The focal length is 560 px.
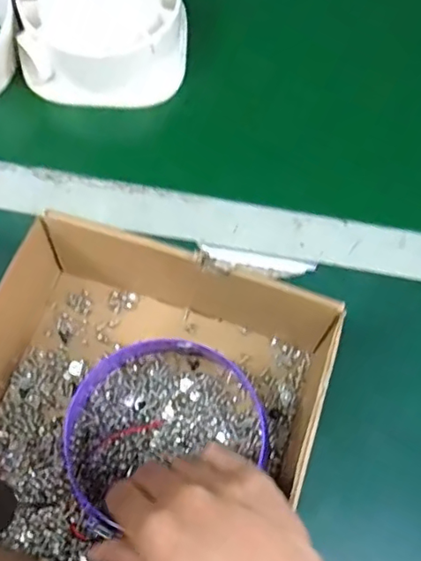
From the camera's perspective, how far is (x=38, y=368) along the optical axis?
373 mm

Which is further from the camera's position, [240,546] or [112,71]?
[112,71]

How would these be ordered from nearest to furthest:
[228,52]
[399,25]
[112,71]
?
[112,71] < [399,25] < [228,52]

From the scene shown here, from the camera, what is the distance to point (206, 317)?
398 millimetres

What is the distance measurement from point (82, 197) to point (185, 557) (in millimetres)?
288

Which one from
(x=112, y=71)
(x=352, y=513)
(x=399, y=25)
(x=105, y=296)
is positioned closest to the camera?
(x=352, y=513)

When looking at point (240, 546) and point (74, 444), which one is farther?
point (74, 444)

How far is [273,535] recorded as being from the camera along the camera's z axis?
0.241m

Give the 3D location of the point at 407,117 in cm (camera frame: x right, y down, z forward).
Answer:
(23.2, -18.8, 68.9)

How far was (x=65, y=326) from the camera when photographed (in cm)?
38.7

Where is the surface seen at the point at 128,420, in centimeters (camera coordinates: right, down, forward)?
(-5.4, 9.2, 35.8)

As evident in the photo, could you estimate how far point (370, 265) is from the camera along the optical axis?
425mm

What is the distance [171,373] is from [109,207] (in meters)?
0.143

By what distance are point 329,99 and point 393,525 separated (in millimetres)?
526

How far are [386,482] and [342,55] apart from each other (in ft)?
1.694

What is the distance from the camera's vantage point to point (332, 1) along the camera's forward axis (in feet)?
2.200

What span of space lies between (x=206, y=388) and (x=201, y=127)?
46.8 centimetres

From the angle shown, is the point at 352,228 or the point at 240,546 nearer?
the point at 240,546

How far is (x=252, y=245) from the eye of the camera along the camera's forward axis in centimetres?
42.9

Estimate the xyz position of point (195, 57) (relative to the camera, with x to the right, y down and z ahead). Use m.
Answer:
(-0.019, -0.272, 0.735)

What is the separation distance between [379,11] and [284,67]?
0.118 meters

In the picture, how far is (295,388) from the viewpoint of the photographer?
1.230ft

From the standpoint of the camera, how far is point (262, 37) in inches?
27.80
